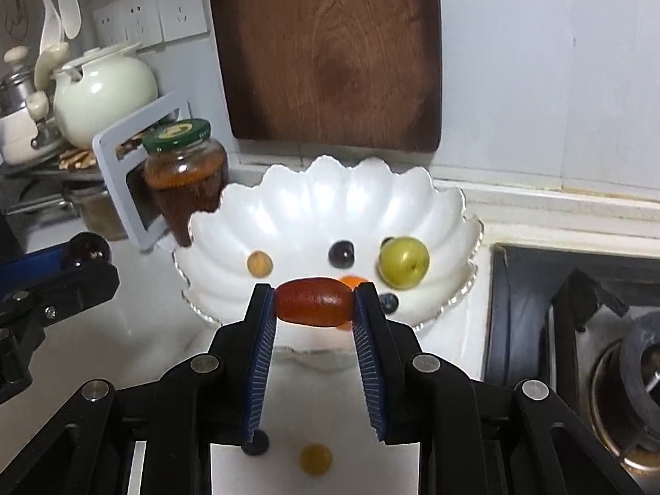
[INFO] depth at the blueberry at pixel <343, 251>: 366 millimeters
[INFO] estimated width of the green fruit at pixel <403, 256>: 46 millimeters
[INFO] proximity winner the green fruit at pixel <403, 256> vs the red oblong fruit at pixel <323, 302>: the red oblong fruit
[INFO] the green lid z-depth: 390 millimeters
